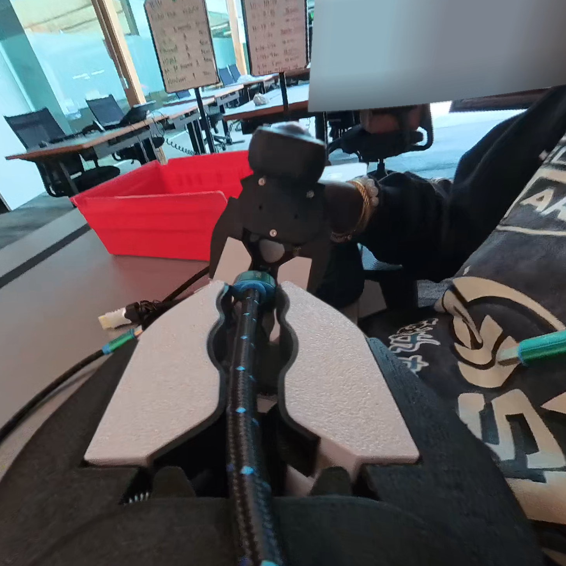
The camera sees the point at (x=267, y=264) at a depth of 30.0 centimetres.
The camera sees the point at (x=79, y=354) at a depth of 31.2 centimetres.
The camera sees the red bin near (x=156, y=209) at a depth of 41.6 centimetres.
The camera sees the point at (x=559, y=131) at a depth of 29.2 centimetres.
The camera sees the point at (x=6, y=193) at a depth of 404.9 centimetres.
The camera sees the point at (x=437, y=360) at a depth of 23.7 centimetres.
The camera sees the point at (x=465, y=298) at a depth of 24.9 centimetres.
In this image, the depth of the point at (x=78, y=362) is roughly 30.0 centimetres.
